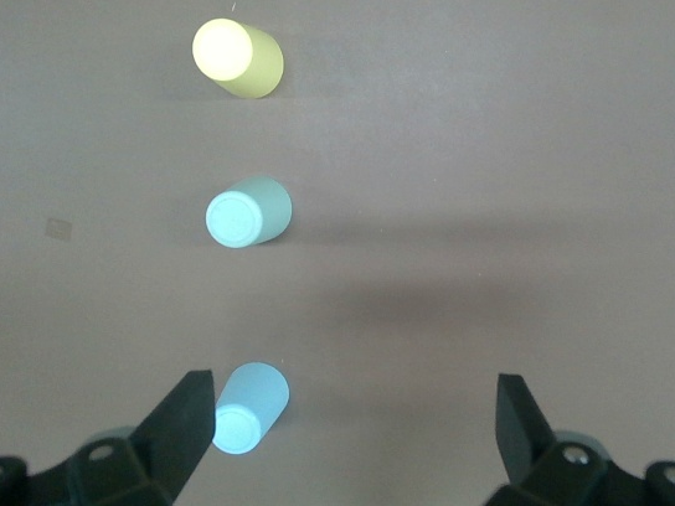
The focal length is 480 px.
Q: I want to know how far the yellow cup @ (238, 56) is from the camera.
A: 44.1 centimetres
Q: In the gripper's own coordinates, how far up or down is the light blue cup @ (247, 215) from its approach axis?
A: 2.0 centimetres up
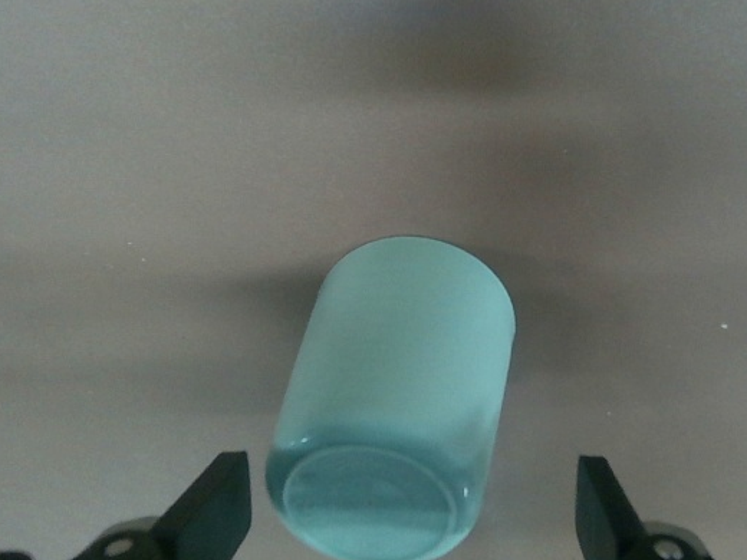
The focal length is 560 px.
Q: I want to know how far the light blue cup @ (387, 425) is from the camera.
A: 12.9 centimetres
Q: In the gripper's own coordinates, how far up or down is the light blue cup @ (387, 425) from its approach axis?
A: 2.7 centimetres up
